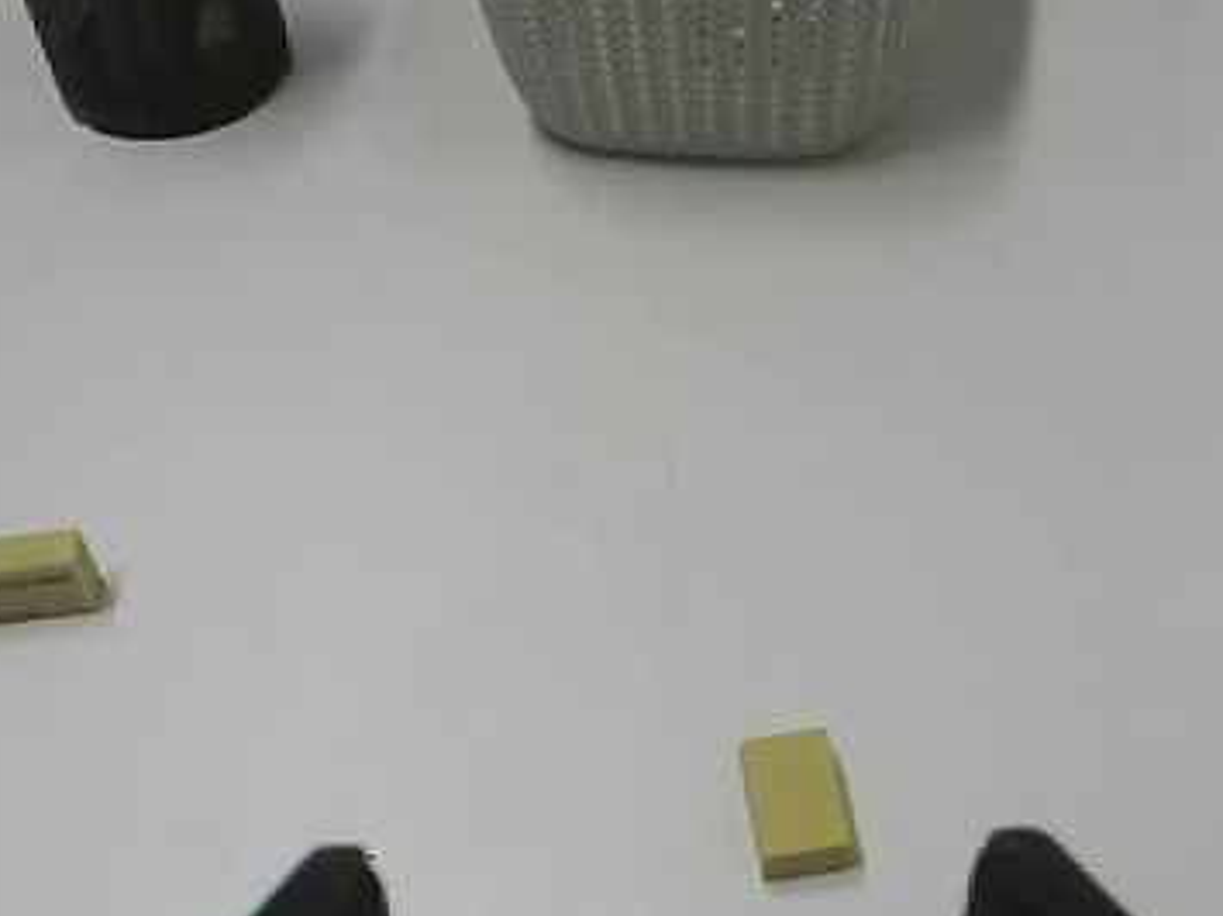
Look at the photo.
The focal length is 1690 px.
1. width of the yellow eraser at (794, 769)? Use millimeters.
21 millimeters.
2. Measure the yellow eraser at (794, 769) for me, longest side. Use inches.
1.3 inches.
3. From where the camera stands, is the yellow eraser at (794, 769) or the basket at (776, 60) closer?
The yellow eraser.
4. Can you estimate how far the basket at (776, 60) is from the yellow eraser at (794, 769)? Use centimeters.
22.5 centimeters.
